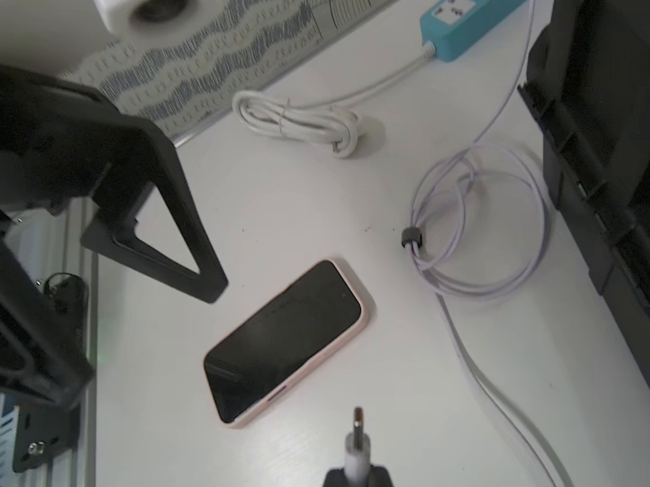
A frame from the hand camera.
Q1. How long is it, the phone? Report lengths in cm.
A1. Approx. 15.5 centimetres.

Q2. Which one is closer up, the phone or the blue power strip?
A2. The phone.

